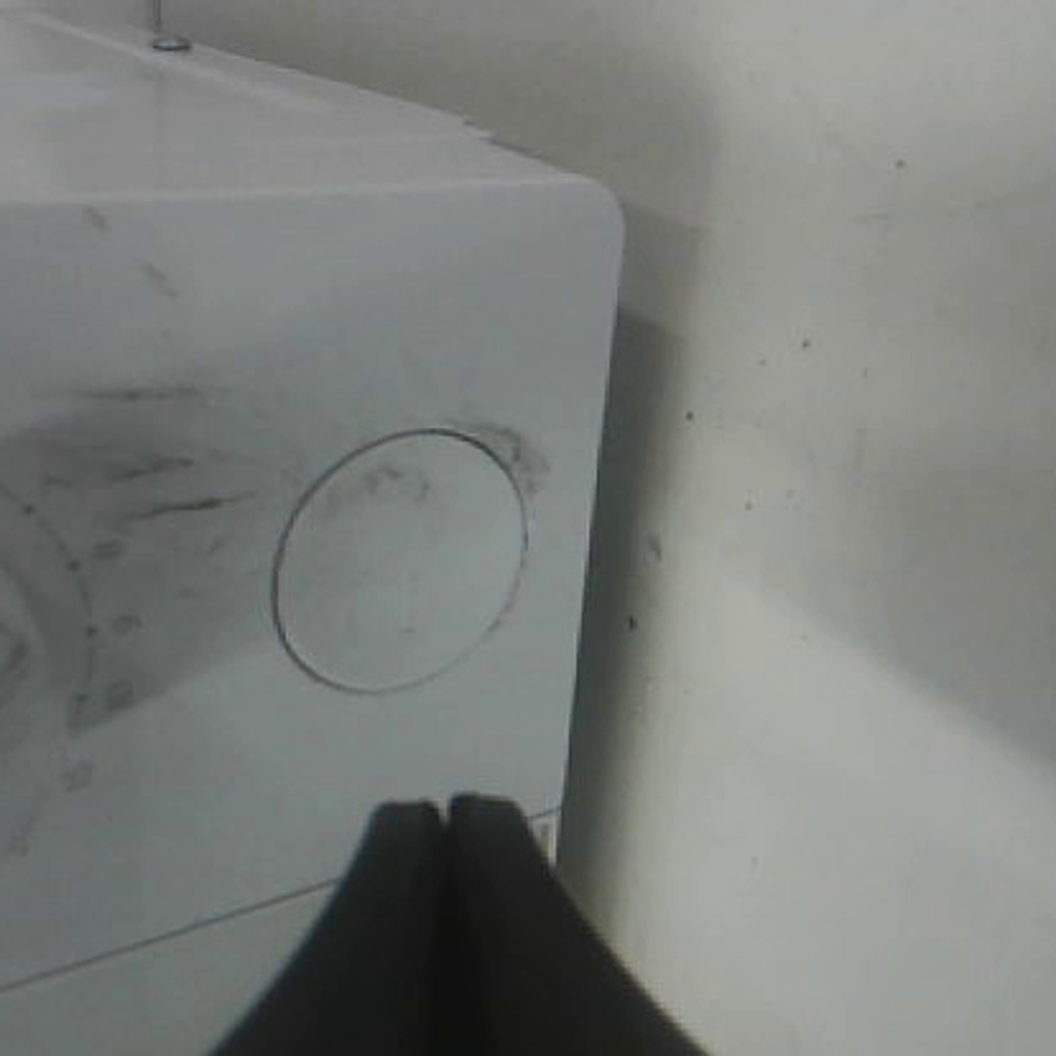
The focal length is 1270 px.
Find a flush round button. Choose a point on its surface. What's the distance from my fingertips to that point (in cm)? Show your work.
Where the fingertips would meet: pixel (439, 894), depth: about 12.0 cm
Flush round button: pixel (401, 549), depth: about 15.7 cm
Ahead = object depth - fingertip depth = 15.7 - 12.0 = 3.7 cm
Right of the fingertips: about -0.5 cm
Down from the fingertips: about -3.3 cm
Distance = sqrt(ahead^2 + right^2 + down^2) = sqrt(3.7^2 + (-0.5)^2 + (-3.3)^2) = 5.0 cm
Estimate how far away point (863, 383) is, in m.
0.149
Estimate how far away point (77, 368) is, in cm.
12.9
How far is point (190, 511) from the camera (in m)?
0.141
